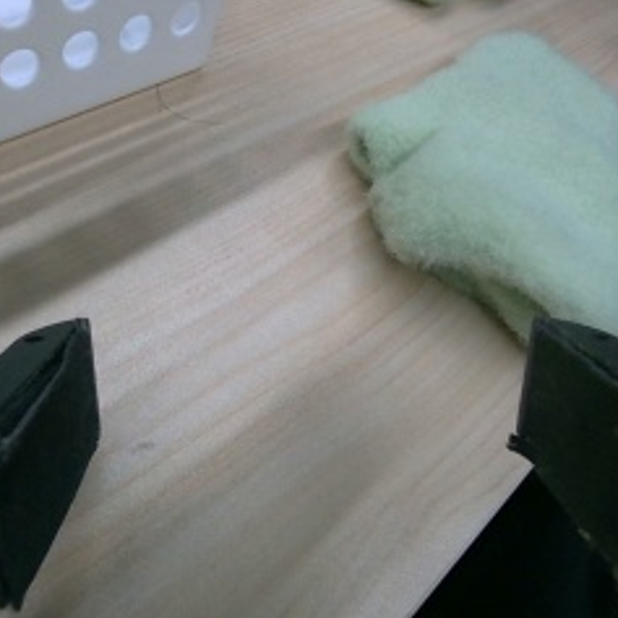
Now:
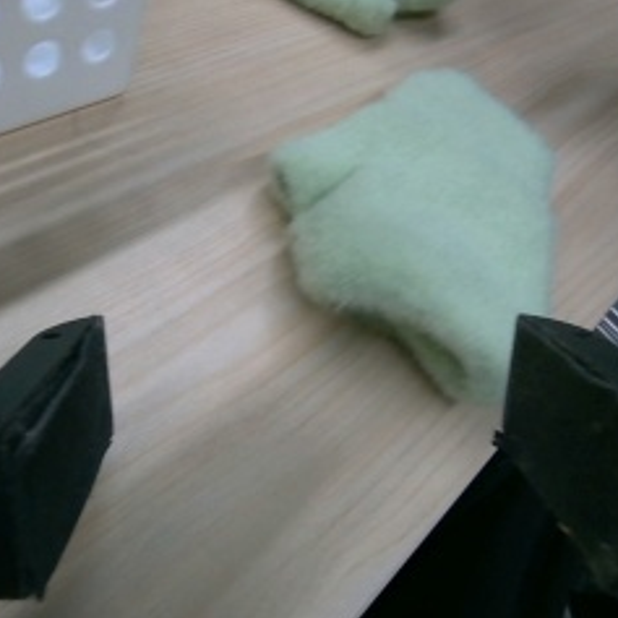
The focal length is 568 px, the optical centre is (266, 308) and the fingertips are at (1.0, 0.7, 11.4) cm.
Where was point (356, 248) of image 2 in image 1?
[444, 206]
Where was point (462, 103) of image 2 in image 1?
[534, 64]
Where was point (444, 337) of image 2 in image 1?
[534, 290]
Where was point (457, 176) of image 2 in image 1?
[535, 136]
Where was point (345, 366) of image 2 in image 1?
[429, 324]
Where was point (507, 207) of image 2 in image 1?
[587, 165]
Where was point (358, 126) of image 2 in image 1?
[433, 91]
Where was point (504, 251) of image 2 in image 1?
[587, 209]
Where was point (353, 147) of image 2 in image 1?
[430, 111]
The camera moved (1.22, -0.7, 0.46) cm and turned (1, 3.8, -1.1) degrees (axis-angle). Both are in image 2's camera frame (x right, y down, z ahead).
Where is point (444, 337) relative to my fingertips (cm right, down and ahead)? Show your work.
Match in image 1: (534, 290)
Lens distortion: small
With the camera's turn undone = (534, 290) rotated by (-1, -3.8, 1.1) degrees = (489, 305)
Parallax in x = 489 − 444 = 45 px
Pixels from centre = 489 − 266 = 223 px
Depth = (focal length × move right − pixels from centre × move ahead) / parallax = (568 × 1.22 − 223 × 0.46) / 45 = (692.96 − 102.58) / 45 = 590.38 / 45 = 13.1 cm
Right of the camera = (x − centre x) × depth / focal length = (444 − 266) × 13.1 / 568 = 4.1 cm
Down from the camera = (y − centre y) × depth / focal length = (337 − 308) × 13.1 / 568 = 0.7 cm
Offset = (right, down, depth) − fingertips = (4.1, 0.7, 13.1) − (1.0, 0.7, 11.4) = (3.1, 0.0, 1.7) cm
If I closed now, would that point be between the fingertips? no
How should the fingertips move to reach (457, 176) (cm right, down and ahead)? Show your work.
Match in image 1: (535, 136)
Lens distortion: small
With the camera's turn undone = (535, 136) rotated by (-1, -3.8, 1.1) degrees = (492, 156)
Parallax in x = 492 − 457 = 35 px
Pixels from centre = 492 − 266 = 226 px
Depth = (focal length × move right − pixels from centre × move ahead) / parallax = (568 × 1.22 − 226 × 0.46) / 35 = (692.96 − 103.96) / 35 = 589 / 35 = 16.8 cm
Right of the camera = (x − centre x) × depth / focal length = (457 − 266) × 16.8 / 568 = 5.6 cm
Down from the camera = (y − centre y) × depth / focal length = (176 − 308) × 16.8 / 568 = -3.9 cm
Offset = (right, down, depth) − fingertips = (5.6, -3.9, 16.8) − (1.0, 0.7, 11.4) = (4.6, -4.6, 5.4) cm
If I closed now, would that point be between the fingertips? no
